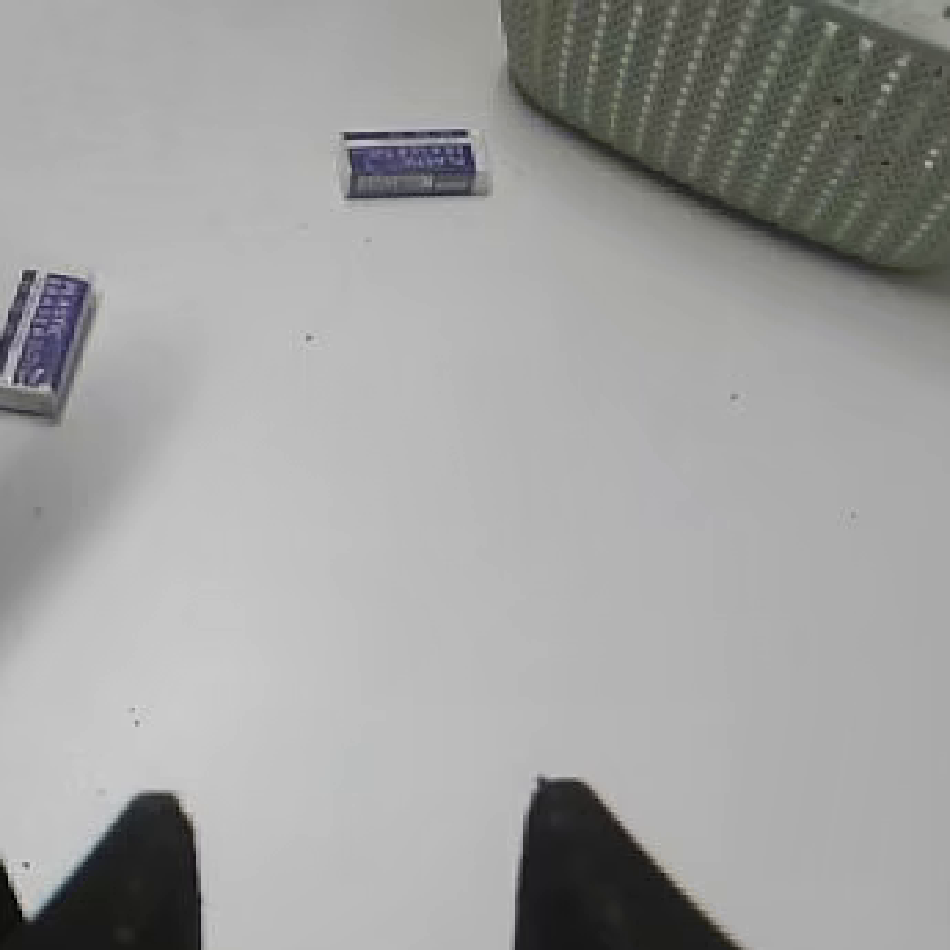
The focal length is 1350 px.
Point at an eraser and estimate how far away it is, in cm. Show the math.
Pixel: (53, 309)
Edge pixels: (3, 328), (81, 354)
Apparent size = sqrt((81 - 3)**2 + (354 - 328)**2) = 82 px
Physical size ~ 2.3 cm
Distance = focal length * physical size / apparent size = 1350 * 2.3 / 82 = 37.9 cm
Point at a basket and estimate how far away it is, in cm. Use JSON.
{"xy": [835, 125], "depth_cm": 40.1}
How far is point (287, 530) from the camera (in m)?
0.37
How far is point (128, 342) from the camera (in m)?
0.40
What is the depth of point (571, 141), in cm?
46.2
